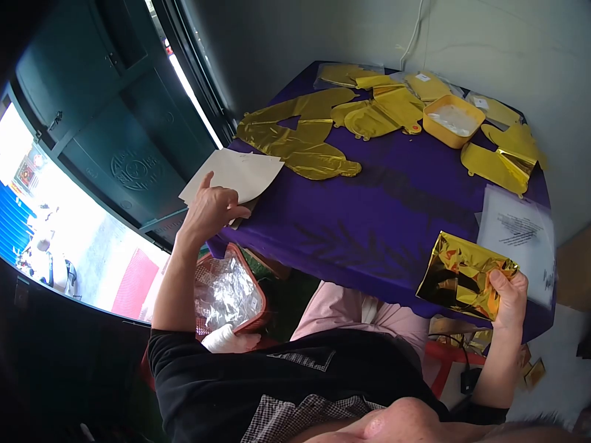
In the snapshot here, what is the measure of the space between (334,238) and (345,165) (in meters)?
0.171

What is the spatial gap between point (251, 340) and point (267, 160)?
0.811m

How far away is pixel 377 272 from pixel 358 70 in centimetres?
72.1

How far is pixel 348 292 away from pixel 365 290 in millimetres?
104

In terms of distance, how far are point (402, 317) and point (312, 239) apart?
1.130ft

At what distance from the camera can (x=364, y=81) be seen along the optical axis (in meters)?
0.622

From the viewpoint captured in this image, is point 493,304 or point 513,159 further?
point 513,159

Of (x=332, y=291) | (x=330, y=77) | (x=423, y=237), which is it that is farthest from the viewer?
(x=330, y=77)

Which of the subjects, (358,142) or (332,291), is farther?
(332,291)

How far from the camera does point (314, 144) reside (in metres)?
0.531

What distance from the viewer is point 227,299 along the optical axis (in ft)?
3.242

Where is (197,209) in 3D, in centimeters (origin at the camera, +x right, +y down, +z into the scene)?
(-16.1, -1.9, 35.0)

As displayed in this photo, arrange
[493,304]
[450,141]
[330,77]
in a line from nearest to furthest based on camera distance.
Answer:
[493,304]
[450,141]
[330,77]

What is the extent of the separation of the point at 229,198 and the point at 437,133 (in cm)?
49.1

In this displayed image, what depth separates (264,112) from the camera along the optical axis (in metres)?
0.652

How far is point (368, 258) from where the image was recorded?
37.5 centimetres

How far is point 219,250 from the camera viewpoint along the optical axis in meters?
0.708

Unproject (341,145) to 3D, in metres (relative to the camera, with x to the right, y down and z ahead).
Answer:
(0.106, -0.184, 0.516)

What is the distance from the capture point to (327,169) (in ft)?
1.591

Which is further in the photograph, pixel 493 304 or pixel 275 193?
pixel 275 193

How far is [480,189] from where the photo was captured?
0.376 m

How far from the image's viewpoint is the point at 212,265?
3.442ft

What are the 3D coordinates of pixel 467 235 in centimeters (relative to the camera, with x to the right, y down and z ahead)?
(32.6, 2.7, 34.4)
